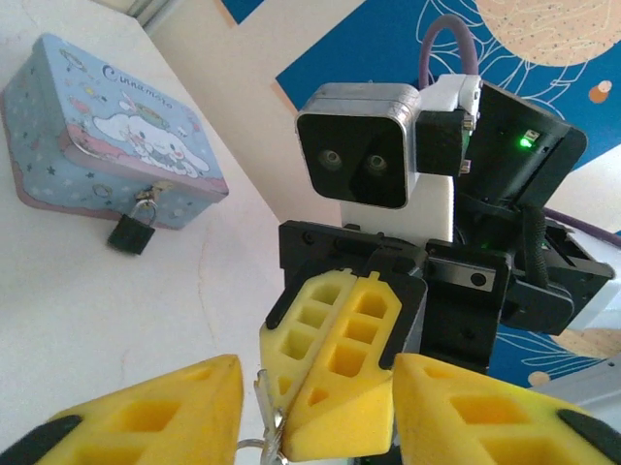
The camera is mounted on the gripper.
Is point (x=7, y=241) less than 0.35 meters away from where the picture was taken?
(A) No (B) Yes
B
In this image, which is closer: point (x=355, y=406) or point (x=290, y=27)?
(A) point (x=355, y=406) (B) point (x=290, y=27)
A
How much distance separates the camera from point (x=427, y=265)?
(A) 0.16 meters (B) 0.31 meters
A
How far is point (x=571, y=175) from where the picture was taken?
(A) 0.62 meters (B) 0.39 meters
A
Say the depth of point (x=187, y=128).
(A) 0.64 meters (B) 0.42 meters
B
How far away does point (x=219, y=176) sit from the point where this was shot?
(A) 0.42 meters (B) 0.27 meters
A
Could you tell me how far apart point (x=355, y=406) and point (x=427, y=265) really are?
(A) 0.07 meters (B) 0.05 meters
A
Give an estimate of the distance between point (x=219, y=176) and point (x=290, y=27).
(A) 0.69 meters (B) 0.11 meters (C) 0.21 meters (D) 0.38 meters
D
